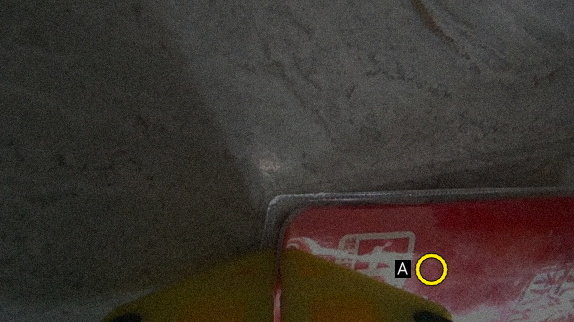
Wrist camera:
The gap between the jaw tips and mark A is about 4.7 cm.
